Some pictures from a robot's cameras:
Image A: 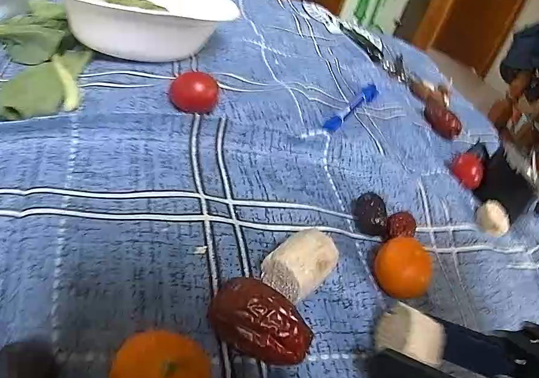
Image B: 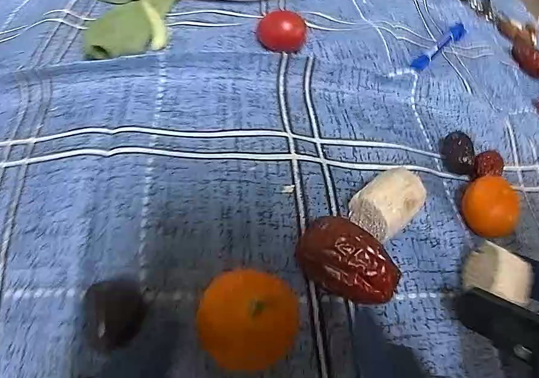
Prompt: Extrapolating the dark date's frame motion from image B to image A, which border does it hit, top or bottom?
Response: Bottom

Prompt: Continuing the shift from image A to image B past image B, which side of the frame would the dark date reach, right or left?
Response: Right

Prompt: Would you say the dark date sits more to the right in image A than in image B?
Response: No

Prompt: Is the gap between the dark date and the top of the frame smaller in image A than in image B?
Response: No

